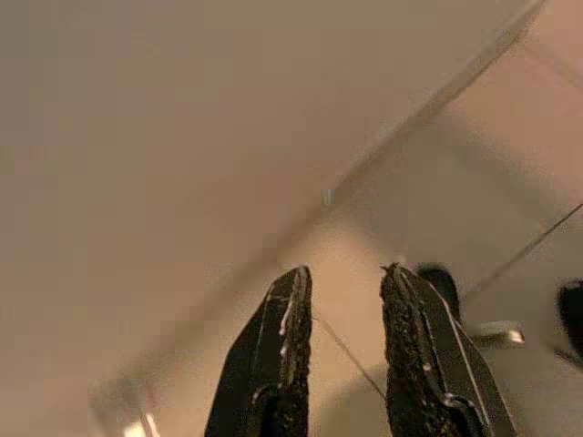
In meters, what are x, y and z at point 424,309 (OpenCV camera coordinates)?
(0.030, 0.022, 0.086)

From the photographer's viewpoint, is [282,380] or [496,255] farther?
[496,255]

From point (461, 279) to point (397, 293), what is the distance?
0.606 m

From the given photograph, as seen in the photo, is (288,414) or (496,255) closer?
(288,414)

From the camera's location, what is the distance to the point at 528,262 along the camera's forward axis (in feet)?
2.035

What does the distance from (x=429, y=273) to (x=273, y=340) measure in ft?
1.977

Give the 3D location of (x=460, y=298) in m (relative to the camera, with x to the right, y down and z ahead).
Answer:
(0.279, 0.141, 0.627)

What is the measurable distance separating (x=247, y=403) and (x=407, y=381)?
35 millimetres

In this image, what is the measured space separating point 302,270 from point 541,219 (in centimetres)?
67.4

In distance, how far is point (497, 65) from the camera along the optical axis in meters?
0.676

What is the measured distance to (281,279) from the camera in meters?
0.098

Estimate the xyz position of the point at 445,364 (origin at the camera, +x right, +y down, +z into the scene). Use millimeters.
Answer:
(29, 29, 72)

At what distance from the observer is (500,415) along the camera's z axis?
0.211 ft

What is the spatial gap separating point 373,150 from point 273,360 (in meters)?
0.572

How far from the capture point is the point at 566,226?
0.621 metres

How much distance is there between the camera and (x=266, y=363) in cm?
7.3

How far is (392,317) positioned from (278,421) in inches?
1.52

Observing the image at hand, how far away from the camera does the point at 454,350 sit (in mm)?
75

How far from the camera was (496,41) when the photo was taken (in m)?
0.583

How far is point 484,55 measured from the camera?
0.601 m
